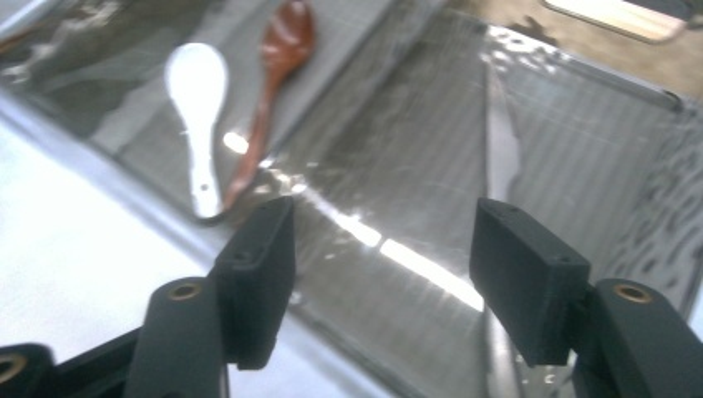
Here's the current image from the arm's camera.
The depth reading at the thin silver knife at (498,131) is 242 millimetres.
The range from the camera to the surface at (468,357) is 198 millimetres.
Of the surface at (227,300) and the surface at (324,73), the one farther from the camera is the surface at (324,73).
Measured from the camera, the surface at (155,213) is 250 millimetres away.
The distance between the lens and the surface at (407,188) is 239 millimetres.
